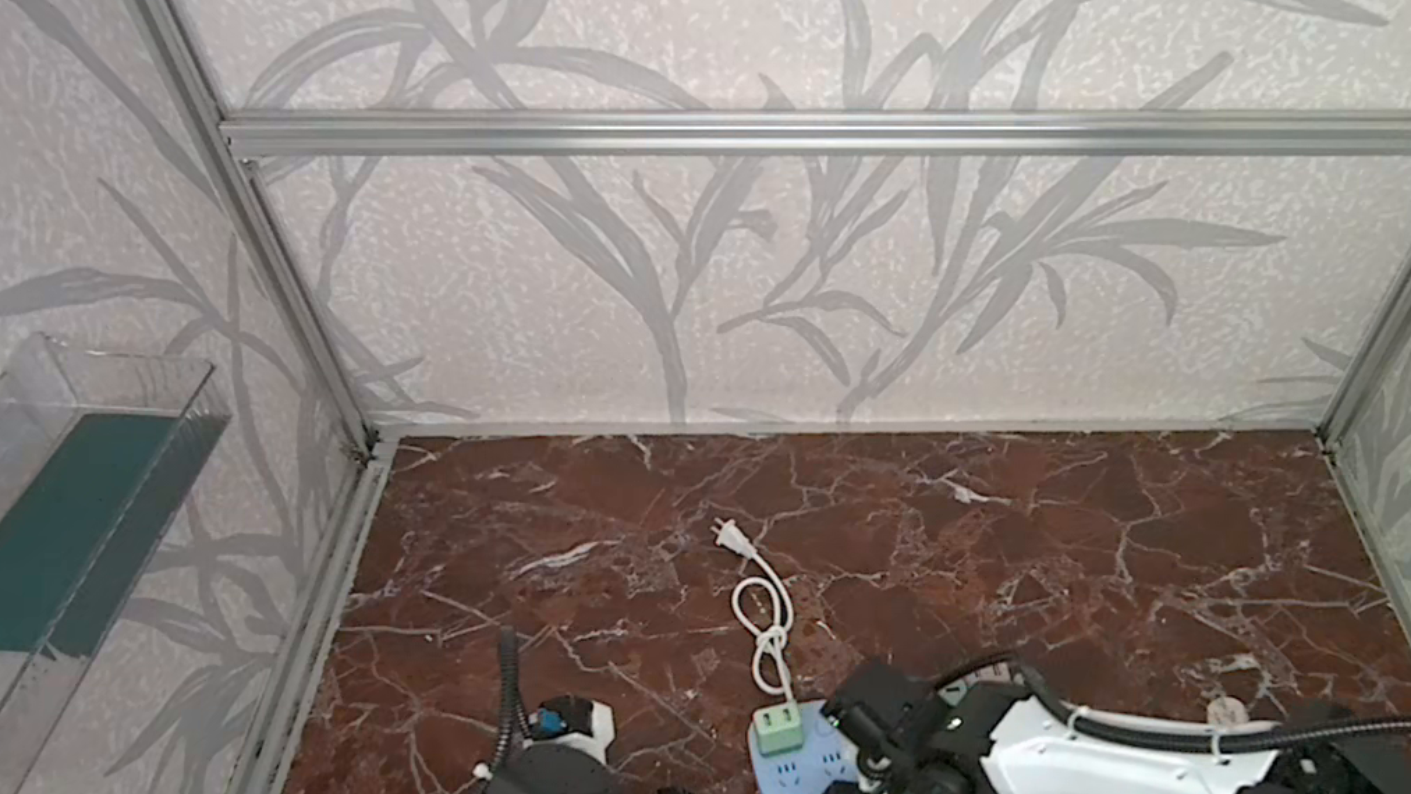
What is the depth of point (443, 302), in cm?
113.5
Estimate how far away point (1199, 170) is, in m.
1.03
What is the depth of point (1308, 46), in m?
0.93
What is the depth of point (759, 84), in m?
0.96
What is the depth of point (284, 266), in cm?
106.3
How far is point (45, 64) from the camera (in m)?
0.78
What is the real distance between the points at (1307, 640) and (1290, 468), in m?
0.25
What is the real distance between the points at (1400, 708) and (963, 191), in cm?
67.2
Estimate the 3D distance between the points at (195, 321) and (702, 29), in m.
0.55
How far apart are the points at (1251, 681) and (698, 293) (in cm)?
70.9
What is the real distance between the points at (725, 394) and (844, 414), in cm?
15.0
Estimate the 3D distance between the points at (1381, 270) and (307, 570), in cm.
124.4
